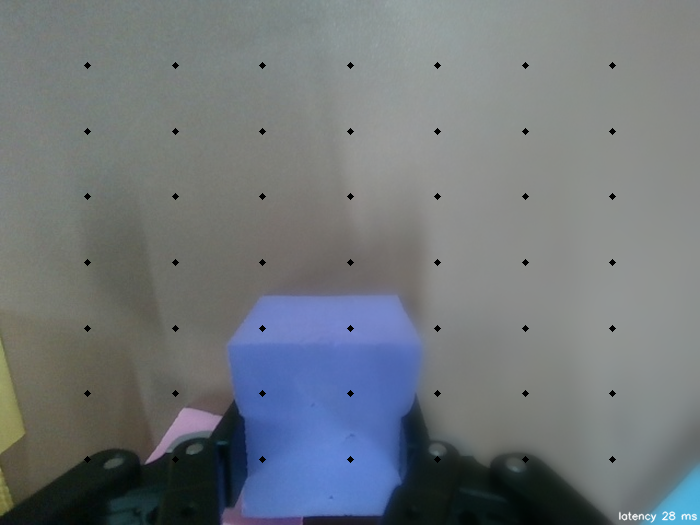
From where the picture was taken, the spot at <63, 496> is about 3.7 inches away.
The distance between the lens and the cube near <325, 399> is 5.1 inches.
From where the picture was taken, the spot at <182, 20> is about 6.4 inches away.
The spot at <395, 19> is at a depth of 6.5 inches.
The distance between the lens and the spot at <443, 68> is 6.7 inches.
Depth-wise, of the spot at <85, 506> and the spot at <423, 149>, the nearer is the spot at <85, 506>.
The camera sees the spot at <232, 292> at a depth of 7.3 inches.
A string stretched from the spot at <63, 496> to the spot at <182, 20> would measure 6.4 inches.
